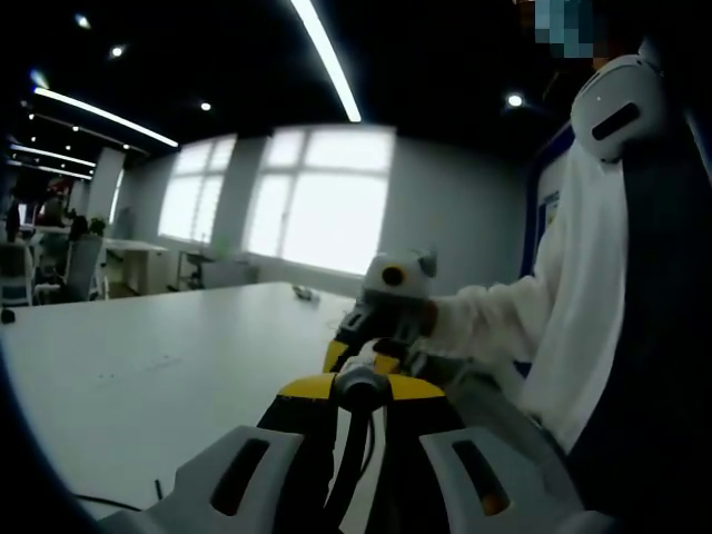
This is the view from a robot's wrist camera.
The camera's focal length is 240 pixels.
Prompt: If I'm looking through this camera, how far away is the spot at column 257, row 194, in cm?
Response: Around 273.2 centimeters

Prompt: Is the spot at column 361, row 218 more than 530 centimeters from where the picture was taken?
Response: No

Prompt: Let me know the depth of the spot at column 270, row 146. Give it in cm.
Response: Around 270.2 centimeters

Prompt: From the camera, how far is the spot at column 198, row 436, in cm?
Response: Around 26.5 centimeters

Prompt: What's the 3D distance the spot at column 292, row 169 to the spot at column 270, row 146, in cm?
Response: Around 55.6 centimeters

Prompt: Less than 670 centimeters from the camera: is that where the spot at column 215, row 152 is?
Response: Yes

